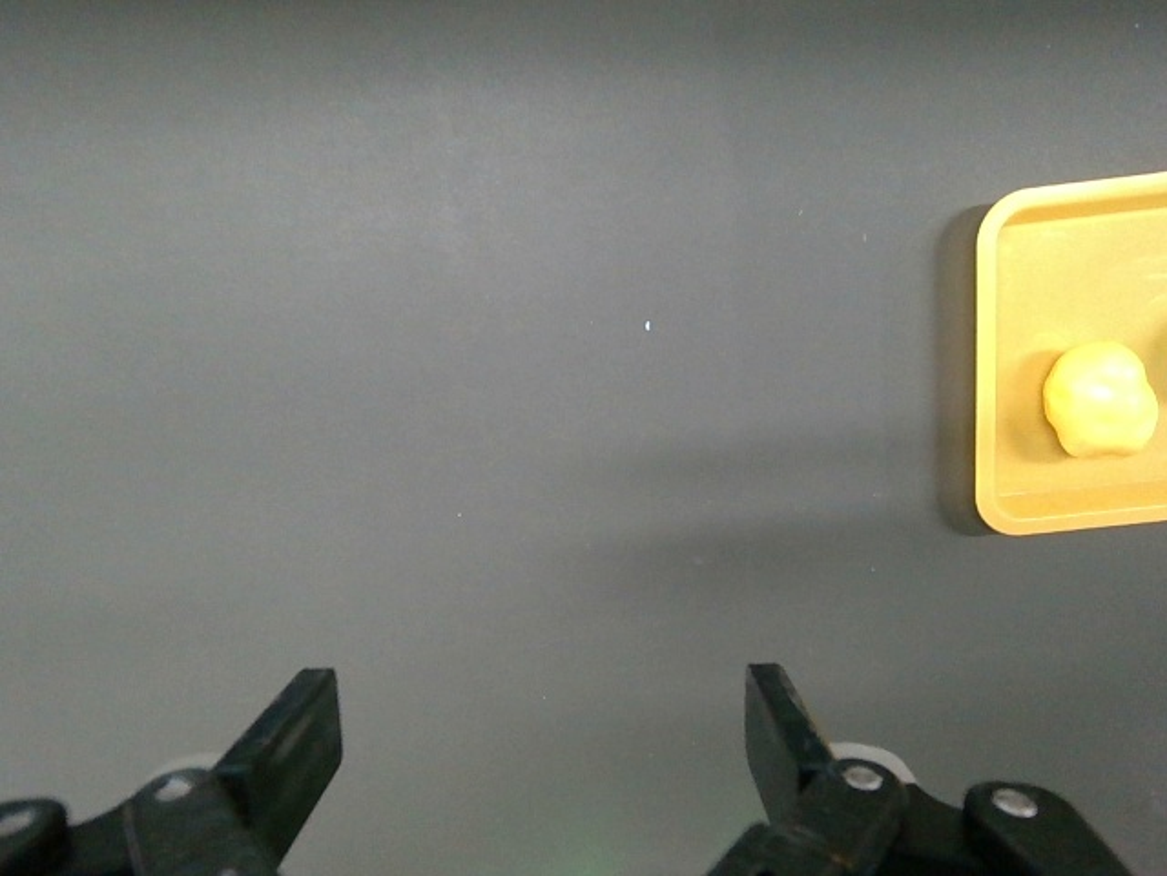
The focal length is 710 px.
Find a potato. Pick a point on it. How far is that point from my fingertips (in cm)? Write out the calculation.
Where the fingertips would meet: pixel (544, 713), depth ~ 16.4 cm
Potato: pixel (1100, 398), depth ~ 51.0 cm
Forward = object depth - fingertip depth = 51.0 - 16.4 = 34.6 cm
Right of the fingertips ~ 38.2 cm
Down from the fingertips ~ -9.6 cm
Straight-line distance = sqrt(forward**2 + right**2 + down**2) = sqrt(34.6**2 + 38.2**2 + (-9.6)**2) = 52.4 cm
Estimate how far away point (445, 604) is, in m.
0.610
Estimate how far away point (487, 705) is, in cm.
63.1
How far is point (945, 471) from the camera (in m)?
0.577
